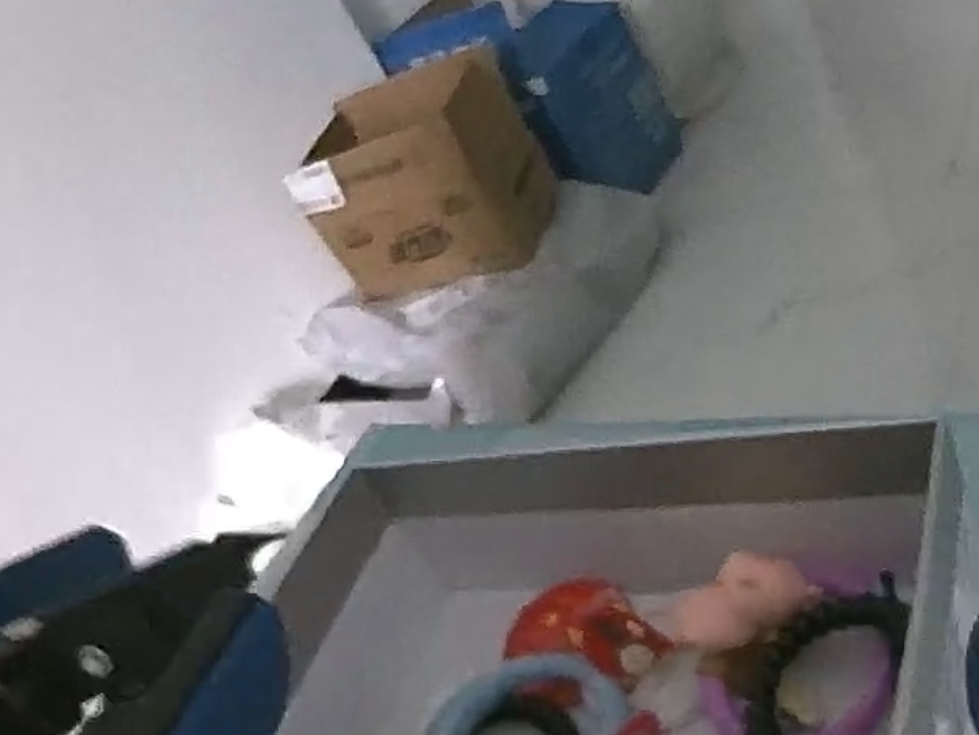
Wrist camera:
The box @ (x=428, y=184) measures 0.29 m across.
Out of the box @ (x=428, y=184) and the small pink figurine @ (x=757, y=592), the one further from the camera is the box.
